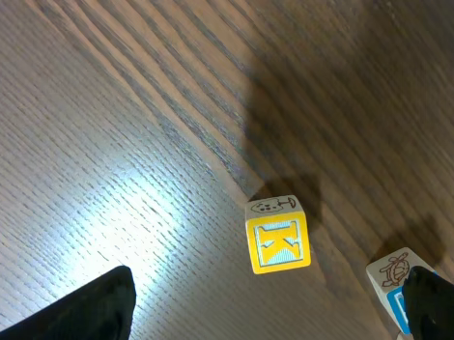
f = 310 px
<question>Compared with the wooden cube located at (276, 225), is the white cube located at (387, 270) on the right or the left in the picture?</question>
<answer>right</answer>
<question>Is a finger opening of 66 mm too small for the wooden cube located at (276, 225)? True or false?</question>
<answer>false</answer>
